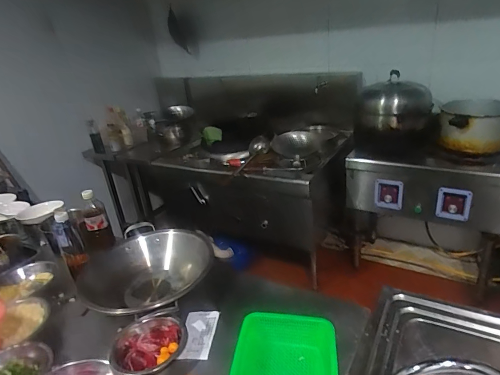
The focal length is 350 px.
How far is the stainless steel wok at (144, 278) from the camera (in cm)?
96.2
